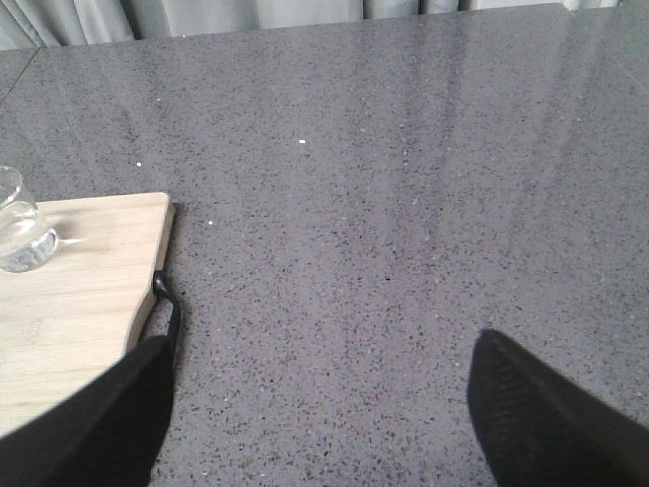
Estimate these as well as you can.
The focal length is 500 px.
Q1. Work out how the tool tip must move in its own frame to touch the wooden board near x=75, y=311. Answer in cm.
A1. left: 16.6 centimeters, then down: 9.6 centimeters, then forward: 19.8 centimeters

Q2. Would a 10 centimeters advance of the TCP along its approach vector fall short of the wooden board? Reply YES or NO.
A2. YES

